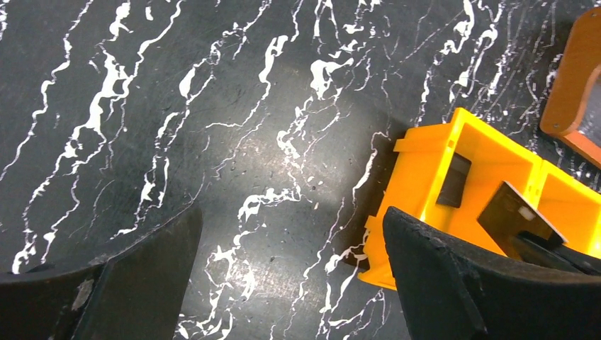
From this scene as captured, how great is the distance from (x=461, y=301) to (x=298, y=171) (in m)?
0.23

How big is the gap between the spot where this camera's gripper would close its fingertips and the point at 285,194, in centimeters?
15.3

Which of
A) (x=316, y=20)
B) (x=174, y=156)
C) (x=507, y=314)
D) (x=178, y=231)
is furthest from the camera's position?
(x=316, y=20)

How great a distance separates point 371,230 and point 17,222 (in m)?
0.31

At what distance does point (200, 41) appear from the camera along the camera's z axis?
0.896ft

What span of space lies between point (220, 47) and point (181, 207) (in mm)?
149

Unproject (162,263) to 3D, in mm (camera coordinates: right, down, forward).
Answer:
(-46, 32, 106)

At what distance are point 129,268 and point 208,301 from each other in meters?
0.22

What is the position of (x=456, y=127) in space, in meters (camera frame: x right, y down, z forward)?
(0.142, -0.040, 0.268)

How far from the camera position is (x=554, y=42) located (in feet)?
1.37

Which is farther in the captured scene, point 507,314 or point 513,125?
point 513,125

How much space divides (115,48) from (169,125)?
75mm

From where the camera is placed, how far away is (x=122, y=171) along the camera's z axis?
0.26 meters

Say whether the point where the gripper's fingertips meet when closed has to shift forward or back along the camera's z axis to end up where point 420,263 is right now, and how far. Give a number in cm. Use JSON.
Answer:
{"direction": "back", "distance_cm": 4.5}

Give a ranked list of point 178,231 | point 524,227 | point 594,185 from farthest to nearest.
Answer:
point 594,185 → point 524,227 → point 178,231

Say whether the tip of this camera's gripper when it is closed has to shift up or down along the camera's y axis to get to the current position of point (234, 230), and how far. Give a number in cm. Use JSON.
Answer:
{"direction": "down", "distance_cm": 3.6}

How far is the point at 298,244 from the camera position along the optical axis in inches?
12.13

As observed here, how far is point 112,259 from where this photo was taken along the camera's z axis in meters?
0.08

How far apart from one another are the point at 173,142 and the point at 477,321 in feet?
0.84

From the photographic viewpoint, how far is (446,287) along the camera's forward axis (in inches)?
3.44

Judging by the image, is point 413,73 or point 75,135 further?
point 413,73

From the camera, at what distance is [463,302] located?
7.8 cm

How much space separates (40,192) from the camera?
9.41 inches

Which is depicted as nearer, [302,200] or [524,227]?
[524,227]

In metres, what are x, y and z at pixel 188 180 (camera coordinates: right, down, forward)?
(-0.095, 0.007, 0.274)

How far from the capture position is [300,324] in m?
0.31

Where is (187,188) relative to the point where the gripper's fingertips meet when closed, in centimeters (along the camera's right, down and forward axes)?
(-9.4, -0.4, 12.4)
